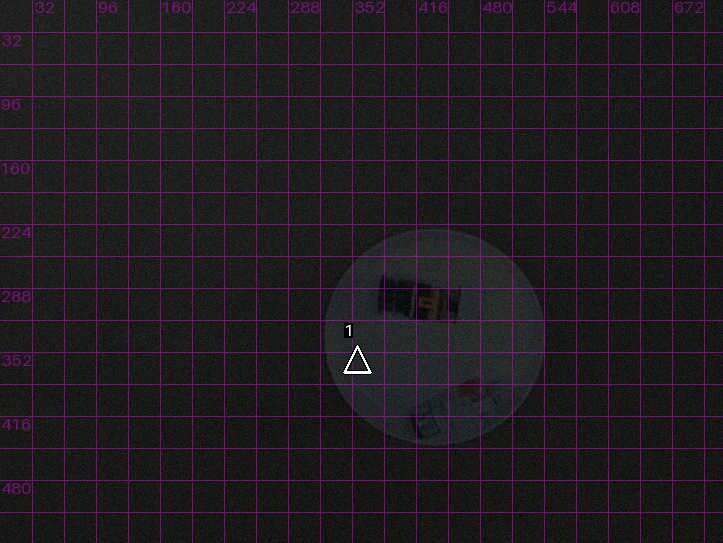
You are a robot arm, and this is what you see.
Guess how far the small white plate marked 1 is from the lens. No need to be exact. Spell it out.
Twenty-five inches
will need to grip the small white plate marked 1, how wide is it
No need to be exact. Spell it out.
Seven inches
